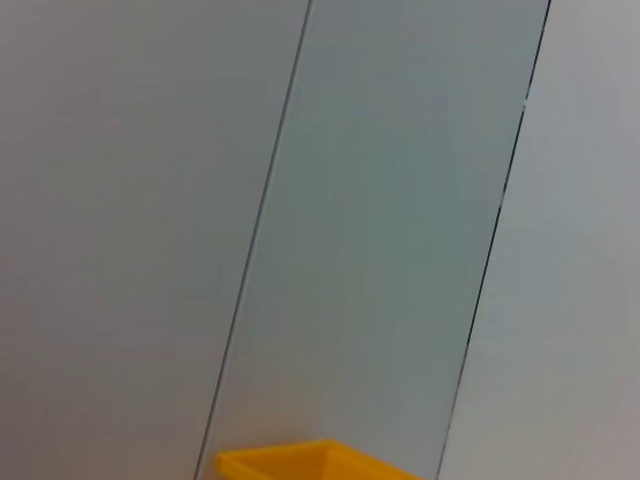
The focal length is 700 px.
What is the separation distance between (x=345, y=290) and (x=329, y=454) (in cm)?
13.1

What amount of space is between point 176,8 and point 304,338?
259 mm

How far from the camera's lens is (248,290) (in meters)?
0.480

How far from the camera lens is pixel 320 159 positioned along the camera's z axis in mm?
521

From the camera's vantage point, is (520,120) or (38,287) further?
(520,120)

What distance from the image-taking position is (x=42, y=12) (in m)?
0.338

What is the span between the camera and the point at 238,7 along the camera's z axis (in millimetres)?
435

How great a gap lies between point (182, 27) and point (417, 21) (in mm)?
256

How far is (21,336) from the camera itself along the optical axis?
35.6cm

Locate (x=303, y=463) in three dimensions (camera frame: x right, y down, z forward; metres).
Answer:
(-0.013, 0.171, 0.536)

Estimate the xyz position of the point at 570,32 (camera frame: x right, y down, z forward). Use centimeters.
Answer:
(27.5, -22.8, 78.3)

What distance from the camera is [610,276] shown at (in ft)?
2.354

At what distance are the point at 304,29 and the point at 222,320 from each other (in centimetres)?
20.7

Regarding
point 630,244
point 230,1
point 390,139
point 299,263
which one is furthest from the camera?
point 630,244

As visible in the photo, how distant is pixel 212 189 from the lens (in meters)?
0.440

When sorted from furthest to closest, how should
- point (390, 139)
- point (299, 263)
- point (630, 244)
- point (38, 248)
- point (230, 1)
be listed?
point (630, 244)
point (390, 139)
point (299, 263)
point (230, 1)
point (38, 248)

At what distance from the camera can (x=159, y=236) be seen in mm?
414

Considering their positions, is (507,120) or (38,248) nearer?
(38,248)

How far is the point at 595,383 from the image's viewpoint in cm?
70.8

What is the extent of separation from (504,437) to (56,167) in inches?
22.04

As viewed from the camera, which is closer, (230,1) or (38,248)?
(38,248)

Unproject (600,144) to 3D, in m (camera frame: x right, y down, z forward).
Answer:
(0.293, -0.100, 0.745)

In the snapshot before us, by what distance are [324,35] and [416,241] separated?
0.225 m
